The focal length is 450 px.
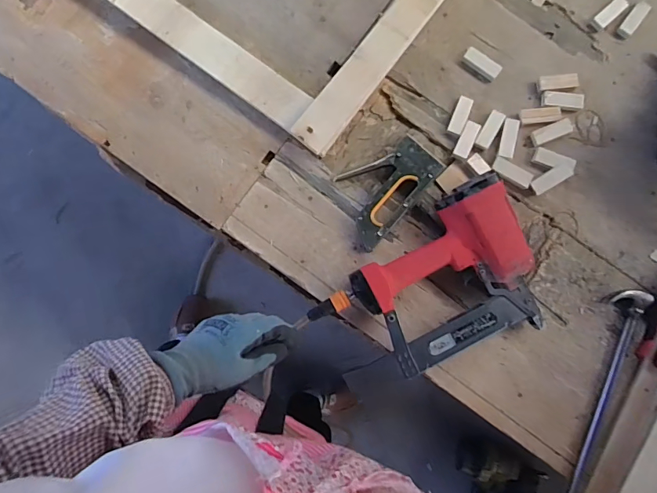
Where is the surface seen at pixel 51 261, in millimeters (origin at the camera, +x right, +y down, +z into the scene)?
(-810, 42, 1307)

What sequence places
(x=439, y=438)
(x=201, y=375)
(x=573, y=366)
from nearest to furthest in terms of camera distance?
1. (x=201, y=375)
2. (x=573, y=366)
3. (x=439, y=438)

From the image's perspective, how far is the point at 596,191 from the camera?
28.10 inches

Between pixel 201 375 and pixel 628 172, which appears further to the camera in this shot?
pixel 628 172

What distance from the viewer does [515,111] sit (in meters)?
0.721

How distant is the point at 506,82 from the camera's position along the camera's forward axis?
28.22 inches

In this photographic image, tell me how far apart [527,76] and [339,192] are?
0.354 m

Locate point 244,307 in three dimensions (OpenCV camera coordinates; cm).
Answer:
(-24.7, 17.8, 130.9)

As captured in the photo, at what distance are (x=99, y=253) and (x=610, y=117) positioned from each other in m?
1.301

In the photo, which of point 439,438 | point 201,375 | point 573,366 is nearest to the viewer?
point 201,375

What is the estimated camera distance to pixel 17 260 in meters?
1.296

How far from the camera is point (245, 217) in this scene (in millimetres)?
692

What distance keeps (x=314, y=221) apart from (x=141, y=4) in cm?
42.9

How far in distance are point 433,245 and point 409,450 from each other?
0.902 m

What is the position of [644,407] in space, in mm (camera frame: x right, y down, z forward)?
(475, 242, 671)

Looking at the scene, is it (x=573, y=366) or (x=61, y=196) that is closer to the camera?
(x=573, y=366)

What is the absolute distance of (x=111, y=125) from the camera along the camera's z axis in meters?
0.703

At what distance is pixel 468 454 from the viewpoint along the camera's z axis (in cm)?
121.2

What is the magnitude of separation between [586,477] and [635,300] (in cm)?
27.8

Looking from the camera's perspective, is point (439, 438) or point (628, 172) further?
point (439, 438)

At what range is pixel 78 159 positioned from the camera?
128.8 centimetres

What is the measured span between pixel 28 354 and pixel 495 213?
1.325 m

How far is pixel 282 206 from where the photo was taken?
69.7cm
